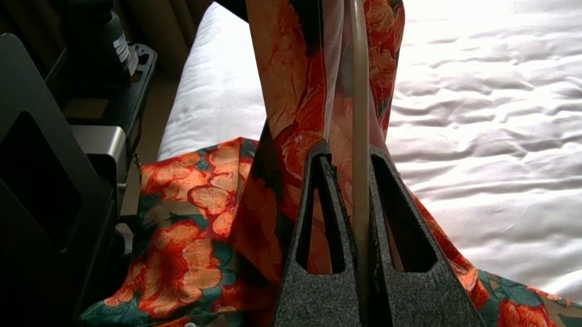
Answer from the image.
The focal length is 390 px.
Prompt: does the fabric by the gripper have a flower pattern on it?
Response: yes, it's covered in a floral print.

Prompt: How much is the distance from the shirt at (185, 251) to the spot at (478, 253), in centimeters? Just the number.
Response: 30.1

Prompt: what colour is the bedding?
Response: the bedding is white.

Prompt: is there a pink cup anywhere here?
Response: no, there isn't one

